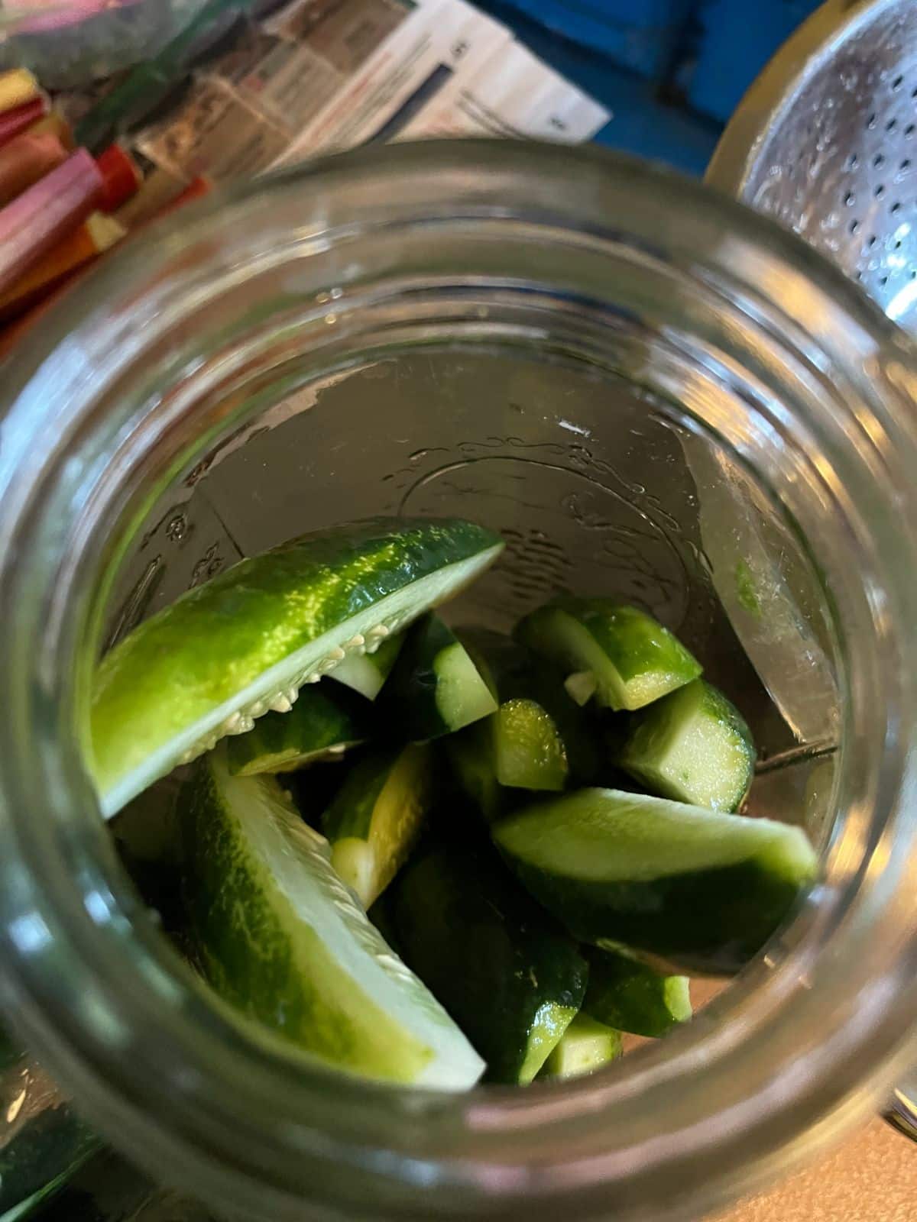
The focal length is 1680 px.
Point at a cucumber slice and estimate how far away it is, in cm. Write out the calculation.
Position in the image: (267, 639)
Edges: (91, 753), (468, 522)
Apparent span = √((468 - 91)² + (753 - 522)²) = 442 px
Physical span ≈ 6.3 cm
Distance from the camera = focal length × physical span / apparent span = 1680 × 6.3 / 442 = 23.9 cm
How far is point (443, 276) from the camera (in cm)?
25.5
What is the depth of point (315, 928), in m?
0.24
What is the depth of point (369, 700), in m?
0.28
